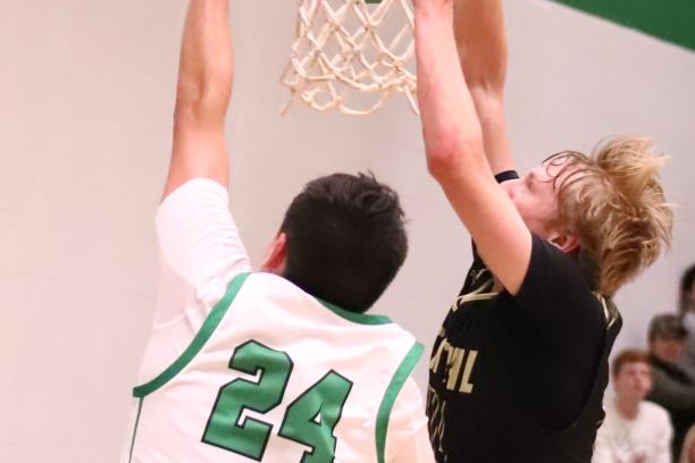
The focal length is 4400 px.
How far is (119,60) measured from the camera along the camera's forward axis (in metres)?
19.8

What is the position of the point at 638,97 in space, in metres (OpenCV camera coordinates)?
(1.70, -0.78, 25.65)

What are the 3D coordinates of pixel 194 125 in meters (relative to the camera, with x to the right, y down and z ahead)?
(-0.29, -0.20, 8.25)

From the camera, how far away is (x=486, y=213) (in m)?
8.54

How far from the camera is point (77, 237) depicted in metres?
19.2

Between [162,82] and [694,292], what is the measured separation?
626 cm

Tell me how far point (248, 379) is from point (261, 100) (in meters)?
13.2

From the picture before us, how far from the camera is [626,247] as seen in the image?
9.05 m

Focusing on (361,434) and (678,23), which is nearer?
(361,434)

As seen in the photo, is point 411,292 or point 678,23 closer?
point 411,292

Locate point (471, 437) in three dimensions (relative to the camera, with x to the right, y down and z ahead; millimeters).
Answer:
(254, 421, 8988)

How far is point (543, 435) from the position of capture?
8.87m

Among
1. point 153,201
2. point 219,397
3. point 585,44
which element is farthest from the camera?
point 585,44

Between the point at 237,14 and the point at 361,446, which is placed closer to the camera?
the point at 361,446

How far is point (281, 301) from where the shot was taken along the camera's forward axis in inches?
309

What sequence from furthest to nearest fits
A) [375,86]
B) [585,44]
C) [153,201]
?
[585,44] → [153,201] → [375,86]

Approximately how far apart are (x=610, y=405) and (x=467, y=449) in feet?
49.8

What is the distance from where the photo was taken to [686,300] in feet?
85.7

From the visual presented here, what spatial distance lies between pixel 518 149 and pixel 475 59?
13.1 meters

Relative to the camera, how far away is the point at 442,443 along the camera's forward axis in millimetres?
9132

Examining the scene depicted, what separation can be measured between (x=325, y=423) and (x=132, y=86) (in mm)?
12094

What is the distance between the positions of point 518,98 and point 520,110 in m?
0.07

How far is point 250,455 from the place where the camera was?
7.78 metres
